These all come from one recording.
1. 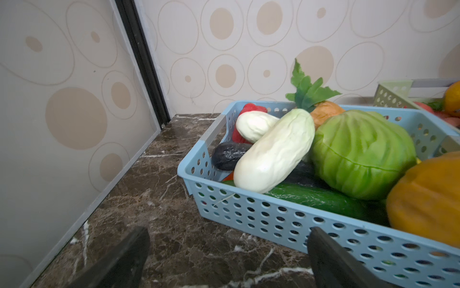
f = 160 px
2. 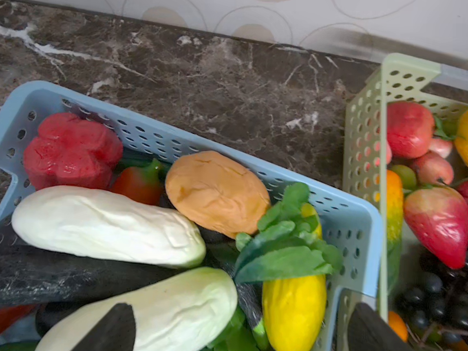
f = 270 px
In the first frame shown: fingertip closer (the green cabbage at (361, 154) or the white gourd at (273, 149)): the white gourd
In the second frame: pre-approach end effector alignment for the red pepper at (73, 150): 11.5 cm left, then 1.0 cm up
